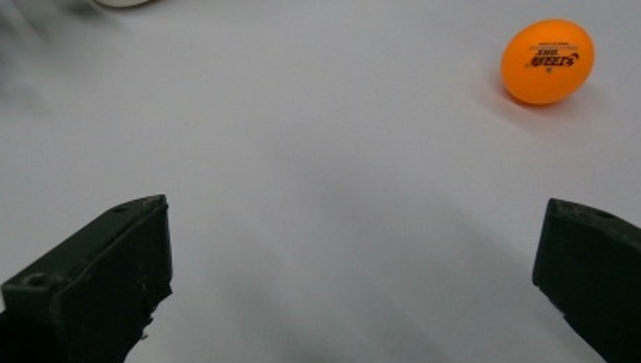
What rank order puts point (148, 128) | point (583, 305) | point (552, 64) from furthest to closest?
1. point (148, 128)
2. point (552, 64)
3. point (583, 305)

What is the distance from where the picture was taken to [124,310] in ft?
0.23

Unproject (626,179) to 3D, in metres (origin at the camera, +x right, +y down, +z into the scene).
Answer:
(0.133, -0.001, 0.164)

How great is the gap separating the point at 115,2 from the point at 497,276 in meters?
0.30

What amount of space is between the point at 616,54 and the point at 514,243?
152 mm

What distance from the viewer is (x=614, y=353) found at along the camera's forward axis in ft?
0.24

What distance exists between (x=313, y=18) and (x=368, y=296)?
198 mm

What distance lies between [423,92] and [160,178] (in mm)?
145

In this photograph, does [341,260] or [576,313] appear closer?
[576,313]

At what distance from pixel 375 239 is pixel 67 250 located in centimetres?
11.2

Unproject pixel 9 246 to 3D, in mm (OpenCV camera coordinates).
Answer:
(-137, 29, 161)

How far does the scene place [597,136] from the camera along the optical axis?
179 millimetres

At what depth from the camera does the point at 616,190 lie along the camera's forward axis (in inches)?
6.33

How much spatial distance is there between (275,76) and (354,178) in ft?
0.29

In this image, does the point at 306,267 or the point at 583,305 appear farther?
the point at 306,267

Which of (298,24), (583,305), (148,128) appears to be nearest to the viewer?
(583,305)

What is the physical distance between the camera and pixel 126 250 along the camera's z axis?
0.228 feet

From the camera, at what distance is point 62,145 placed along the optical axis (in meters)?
0.20

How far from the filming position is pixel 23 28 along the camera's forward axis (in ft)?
0.90

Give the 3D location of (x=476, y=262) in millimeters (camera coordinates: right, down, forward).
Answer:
(60, 31, 145)

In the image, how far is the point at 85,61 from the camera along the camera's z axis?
24.4cm

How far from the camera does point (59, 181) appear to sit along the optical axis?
182 mm

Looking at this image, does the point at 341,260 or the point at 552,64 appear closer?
the point at 341,260
